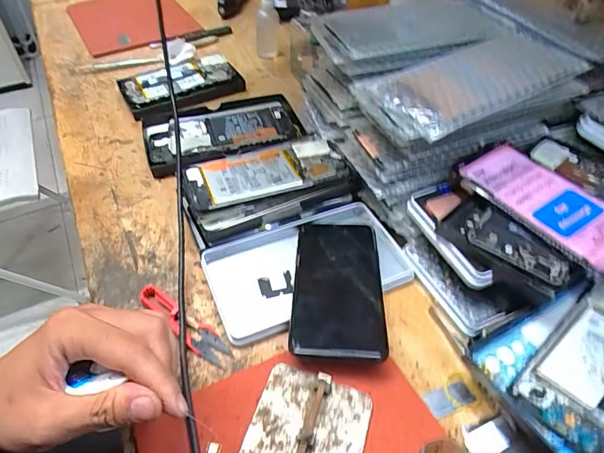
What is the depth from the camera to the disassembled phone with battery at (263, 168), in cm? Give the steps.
Edge pixels: (185, 192), (340, 155)
Physical size across the view ≈ 16.8 cm
Size in the image = sqrt((340 - 185)^2 + (192 - 155)^2) = 159 px
Focal length ≈ 420 px
Depth = focal length * physical size / size in the image = 420 * 16.8 / 159 = 44.4 cm
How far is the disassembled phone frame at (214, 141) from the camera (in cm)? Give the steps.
Edge pixels: (145, 151), (292, 108)
Physical size across the view ≈ 19.7 cm
Size in the image = sqrt((292 - 145)^2 + (151 - 108)^2) = 153 px
Depth = focal length * physical size / size in the image = 420 * 19.7 / 153 = 54.1 cm
